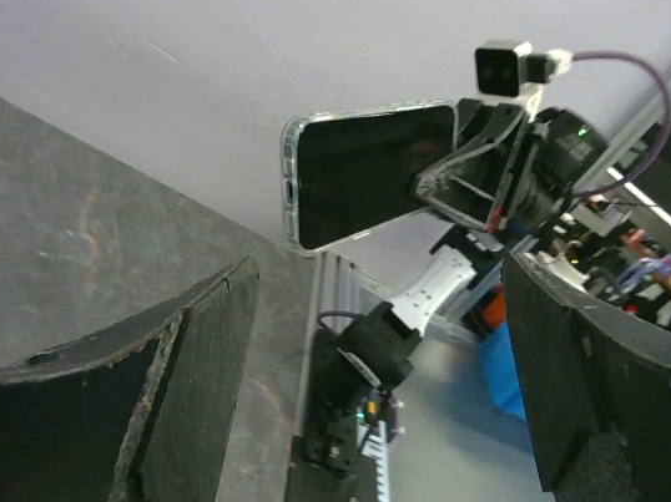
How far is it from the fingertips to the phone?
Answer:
roughly 12.7 cm
